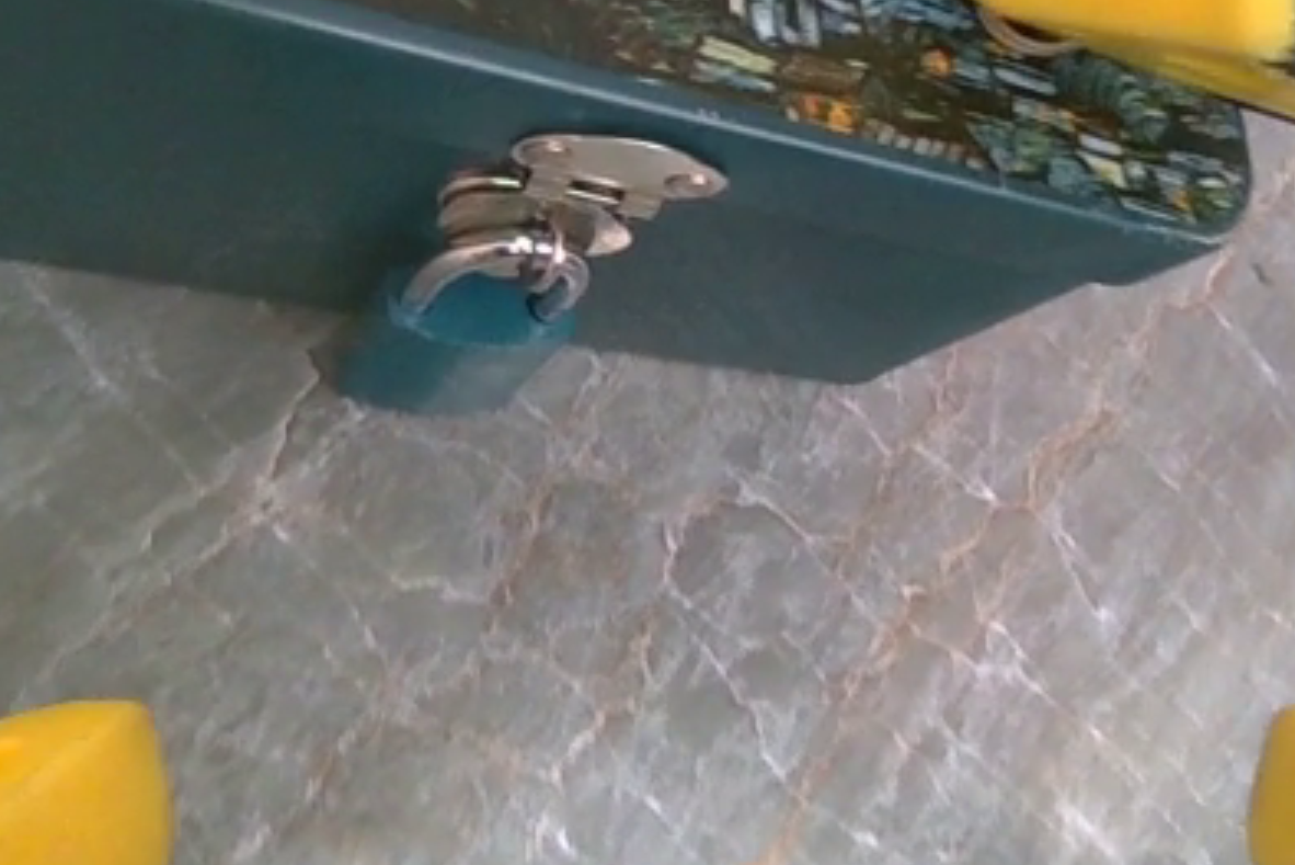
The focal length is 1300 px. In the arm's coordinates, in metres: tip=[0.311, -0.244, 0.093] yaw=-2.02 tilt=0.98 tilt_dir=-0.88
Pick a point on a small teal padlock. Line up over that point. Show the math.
Small teal padlock: at (461, 330)
Where the gripper would land: (365, 794)
Gap right in the picture ≈ -0.002 m
Gap up in the picture ≈ 0.052 m
Picture right, in the arm's axes = (cos(yaw), sin(yaw)) = (cos(-2.02), sin(-2.02)) = (-0.434, -0.901)
Picture up, in the arm's axes = (-sin(yaw), cos(yaw)) = (0.901, -0.434)
Move = gap right × picture right + gap up × picture up = -0.002 × (-0.434, -0.901) + 0.052 × (0.901, -0.434) = (0.048, -0.021) m
New position = tip + move = (0.311, -0.244) + (0.048, -0.021) = (0.359, -0.265) m
Length of the move = √(0.048² + (-0.021)²) = 0.052 m
Lined up to begin with (within 0.02 m)? 0.052 ≥ 0.02, so no
